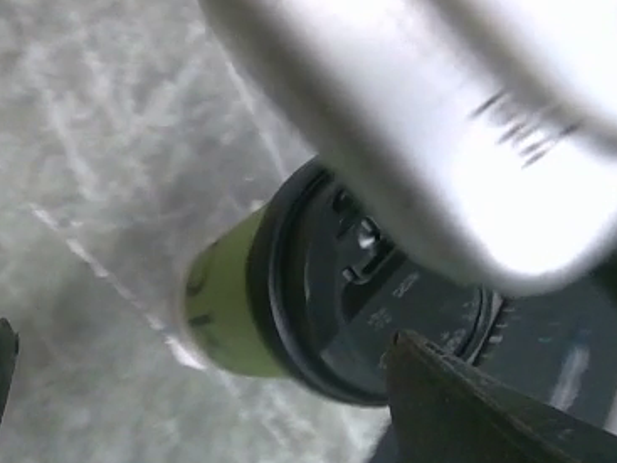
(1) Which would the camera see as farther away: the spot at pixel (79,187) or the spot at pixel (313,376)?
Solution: spot at pixel (79,187)
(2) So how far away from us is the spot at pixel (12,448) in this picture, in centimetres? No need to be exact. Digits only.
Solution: 25
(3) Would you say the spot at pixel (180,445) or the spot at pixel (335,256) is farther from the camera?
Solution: spot at pixel (180,445)
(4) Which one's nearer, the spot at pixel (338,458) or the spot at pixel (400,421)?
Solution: spot at pixel (400,421)
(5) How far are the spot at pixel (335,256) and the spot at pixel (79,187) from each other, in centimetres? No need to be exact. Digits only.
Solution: 14
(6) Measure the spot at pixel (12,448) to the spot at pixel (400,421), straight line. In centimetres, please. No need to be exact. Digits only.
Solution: 18
